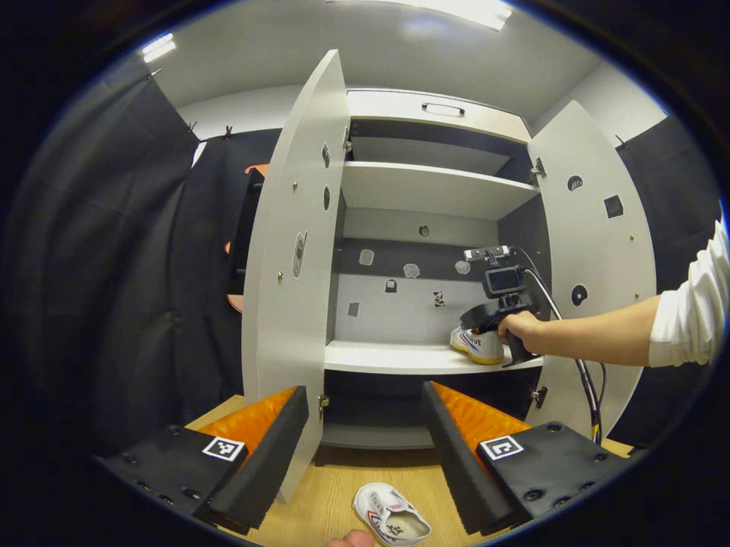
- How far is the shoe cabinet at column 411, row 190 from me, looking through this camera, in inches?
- The depth is 23.5 in.
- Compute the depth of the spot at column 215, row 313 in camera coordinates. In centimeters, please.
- Somewhere near 90.0 cm.
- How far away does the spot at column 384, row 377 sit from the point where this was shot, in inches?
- Maybe 26.7 in.
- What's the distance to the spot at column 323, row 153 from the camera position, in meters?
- Close to 0.315 m.
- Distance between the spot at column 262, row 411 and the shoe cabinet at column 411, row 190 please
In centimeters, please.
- That's roughly 62.0 cm.
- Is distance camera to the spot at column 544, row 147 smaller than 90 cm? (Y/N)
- Y
